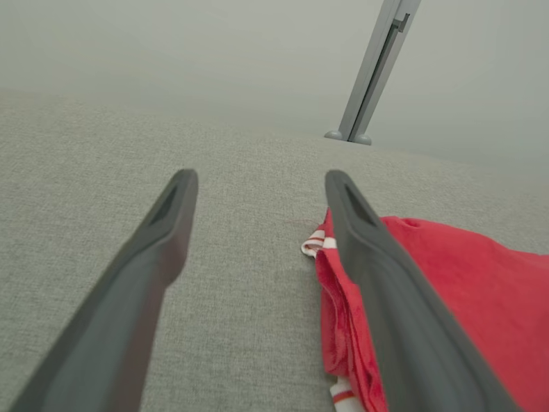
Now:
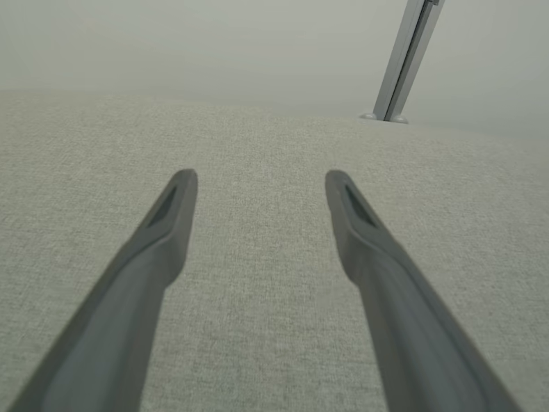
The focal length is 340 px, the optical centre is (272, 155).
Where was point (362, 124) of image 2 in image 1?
[324, 143]
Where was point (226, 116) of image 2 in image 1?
[189, 129]
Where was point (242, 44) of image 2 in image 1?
[214, 56]
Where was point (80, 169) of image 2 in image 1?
[31, 178]
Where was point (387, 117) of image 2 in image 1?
[351, 137]
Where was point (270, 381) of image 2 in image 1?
[203, 401]
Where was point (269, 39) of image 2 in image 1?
[241, 53]
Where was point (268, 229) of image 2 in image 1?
[217, 247]
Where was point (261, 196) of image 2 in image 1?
[214, 213]
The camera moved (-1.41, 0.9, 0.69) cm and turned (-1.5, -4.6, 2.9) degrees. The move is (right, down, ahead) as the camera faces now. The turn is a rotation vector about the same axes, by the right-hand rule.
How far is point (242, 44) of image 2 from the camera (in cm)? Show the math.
Match in image 1: (214, 56)
Lens distortion: small
Without the rotation = (214, 56) rotated by (1.5, 4.6, -2.9) degrees = (236, 50)
Shift in x = 236 − 242 = -6 px, too small to triangulate
Depth ≈ 68.1 cm
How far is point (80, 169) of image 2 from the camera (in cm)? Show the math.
Match in image 1: (31, 178)
Lens distortion: small
Without the rotation = (31, 178) rotated by (1.5, 4.6, -2.9) degrees = (71, 179)
Shift in y = 179 − 169 = 10 px
Pixels from centre = 179 − 155 = 24 px
Depth = (focal length × move down − pixels from centre × move ahead) / shift = (340 × 0.9 − 24 × 0.69) / 10 = (306 − 16.56) / 10 = 289.44 / 10 = 28.9 cm
